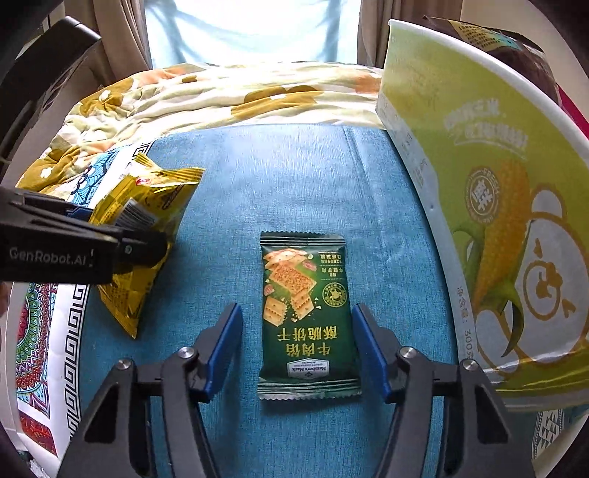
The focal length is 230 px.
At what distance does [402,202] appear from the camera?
0.158m

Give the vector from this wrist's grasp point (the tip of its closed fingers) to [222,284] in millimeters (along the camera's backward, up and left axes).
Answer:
(-4, 17, 47)

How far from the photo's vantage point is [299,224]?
5.91 inches

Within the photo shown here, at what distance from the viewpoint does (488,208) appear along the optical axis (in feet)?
0.240

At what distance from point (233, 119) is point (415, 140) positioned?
20.05 inches

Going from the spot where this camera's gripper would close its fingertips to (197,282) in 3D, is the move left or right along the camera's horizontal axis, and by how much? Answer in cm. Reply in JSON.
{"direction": "left", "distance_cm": 6.4}

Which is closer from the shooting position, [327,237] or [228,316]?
[228,316]

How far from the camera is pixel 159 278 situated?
0.135 meters

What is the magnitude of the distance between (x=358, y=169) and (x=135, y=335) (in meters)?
0.208

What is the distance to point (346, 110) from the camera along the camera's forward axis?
0.489m

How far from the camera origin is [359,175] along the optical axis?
0.170 m

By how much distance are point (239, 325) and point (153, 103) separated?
913 millimetres

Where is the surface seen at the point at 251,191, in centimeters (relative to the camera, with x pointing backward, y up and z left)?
(-16.4, 4.6, 3.4)

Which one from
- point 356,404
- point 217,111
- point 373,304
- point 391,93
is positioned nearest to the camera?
point 356,404

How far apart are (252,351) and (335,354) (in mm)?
46

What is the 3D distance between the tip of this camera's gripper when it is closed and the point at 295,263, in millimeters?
30

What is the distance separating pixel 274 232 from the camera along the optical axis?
0.476 ft

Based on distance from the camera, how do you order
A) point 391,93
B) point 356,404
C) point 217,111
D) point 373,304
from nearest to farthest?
point 356,404
point 373,304
point 391,93
point 217,111

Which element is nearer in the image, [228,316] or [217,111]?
[228,316]

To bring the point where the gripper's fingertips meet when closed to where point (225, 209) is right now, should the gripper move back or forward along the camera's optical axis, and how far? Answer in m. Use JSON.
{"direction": "forward", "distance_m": 0.028}

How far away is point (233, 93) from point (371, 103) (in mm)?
424

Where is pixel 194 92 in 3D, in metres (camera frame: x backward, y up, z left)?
(-0.582, 0.554, 0.354)

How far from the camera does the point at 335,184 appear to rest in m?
0.167

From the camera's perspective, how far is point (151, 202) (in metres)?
0.103

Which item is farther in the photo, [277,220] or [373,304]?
[277,220]

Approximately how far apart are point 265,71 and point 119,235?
85.3cm

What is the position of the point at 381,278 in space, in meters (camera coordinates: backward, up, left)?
(-0.132, -0.016, -0.053)
